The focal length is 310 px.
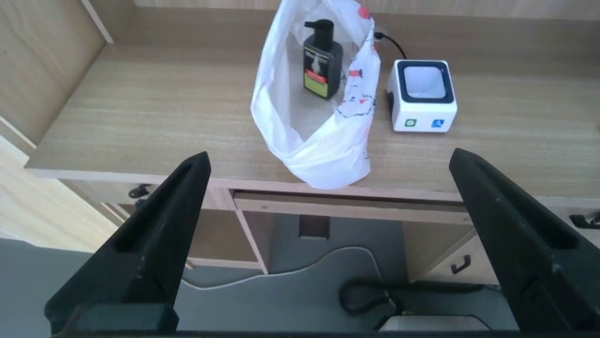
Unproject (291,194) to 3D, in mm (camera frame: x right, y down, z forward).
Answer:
(-13, 33, 568)

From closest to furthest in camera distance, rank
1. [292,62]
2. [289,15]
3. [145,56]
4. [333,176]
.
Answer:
[333,176] → [289,15] → [292,62] → [145,56]

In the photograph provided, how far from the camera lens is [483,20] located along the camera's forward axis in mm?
710

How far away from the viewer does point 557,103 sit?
0.568 meters

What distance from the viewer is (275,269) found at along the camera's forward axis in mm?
1113

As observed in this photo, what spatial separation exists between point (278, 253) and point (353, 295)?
299 mm

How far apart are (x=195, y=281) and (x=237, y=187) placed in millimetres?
740

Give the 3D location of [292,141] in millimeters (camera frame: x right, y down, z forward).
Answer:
(-8, -47, 414)

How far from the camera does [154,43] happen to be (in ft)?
2.195

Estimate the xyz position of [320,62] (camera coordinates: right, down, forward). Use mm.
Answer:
(36, -190, 514)

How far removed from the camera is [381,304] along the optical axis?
105.0 centimetres

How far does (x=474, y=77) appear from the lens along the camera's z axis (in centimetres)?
60.7

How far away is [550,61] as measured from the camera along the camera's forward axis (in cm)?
63.2

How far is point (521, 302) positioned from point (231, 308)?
1079mm

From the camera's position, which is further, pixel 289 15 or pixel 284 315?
pixel 284 315

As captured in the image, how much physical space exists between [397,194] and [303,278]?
0.709 m

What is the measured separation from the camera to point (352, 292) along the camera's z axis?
3.514ft

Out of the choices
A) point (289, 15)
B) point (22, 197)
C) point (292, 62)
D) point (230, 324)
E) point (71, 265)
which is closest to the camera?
point (289, 15)

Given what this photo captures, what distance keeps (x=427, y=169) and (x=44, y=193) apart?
785 mm

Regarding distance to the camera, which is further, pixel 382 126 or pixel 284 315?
pixel 284 315

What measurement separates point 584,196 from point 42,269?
1558mm

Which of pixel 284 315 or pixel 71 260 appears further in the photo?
pixel 71 260

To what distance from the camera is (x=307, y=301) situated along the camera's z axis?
1.054 m
